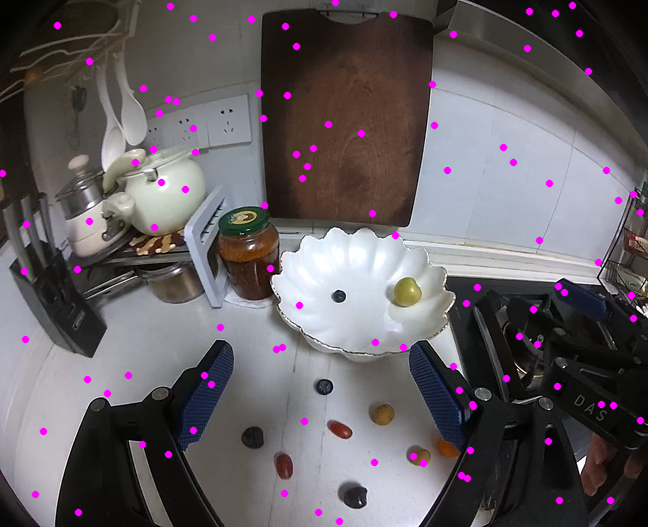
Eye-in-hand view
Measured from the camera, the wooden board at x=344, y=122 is 33.5 centimeters away.
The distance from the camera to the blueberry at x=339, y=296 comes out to 41.5 centimeters.
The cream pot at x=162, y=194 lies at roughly 30.9 centimeters from the camera.
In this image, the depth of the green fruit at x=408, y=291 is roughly 38.3 centimeters.
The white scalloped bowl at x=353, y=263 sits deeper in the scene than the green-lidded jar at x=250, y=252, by 12.4 centimeters.
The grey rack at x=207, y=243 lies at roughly 35.1 centimeters from the camera.
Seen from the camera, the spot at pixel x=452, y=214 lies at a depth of 44.8 centimeters.
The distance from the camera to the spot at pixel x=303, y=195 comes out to 42.5 centimeters.
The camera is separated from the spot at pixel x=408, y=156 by 35.7 centimeters.
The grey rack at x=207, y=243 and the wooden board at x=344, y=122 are 28.5 centimeters apart.
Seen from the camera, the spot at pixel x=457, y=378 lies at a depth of 7.7 centimeters.
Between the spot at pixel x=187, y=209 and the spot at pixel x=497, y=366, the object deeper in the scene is the spot at pixel x=187, y=209.
